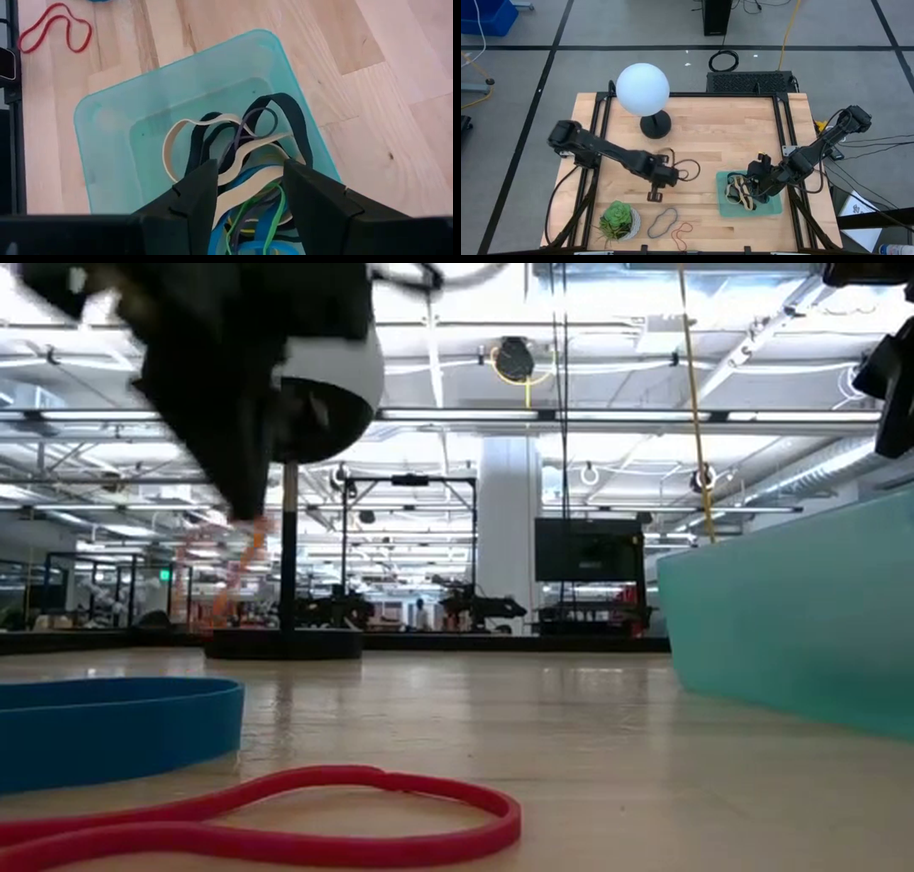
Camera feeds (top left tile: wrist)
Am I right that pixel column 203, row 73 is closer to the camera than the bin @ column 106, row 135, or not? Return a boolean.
true
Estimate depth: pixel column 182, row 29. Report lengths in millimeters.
275 millimeters
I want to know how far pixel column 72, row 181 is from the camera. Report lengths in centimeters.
25.3 centimeters
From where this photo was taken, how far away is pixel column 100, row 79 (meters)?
0.276 meters
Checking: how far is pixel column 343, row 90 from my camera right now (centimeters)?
23.2 centimeters
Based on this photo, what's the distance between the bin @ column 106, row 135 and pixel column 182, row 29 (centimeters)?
15.2 centimeters
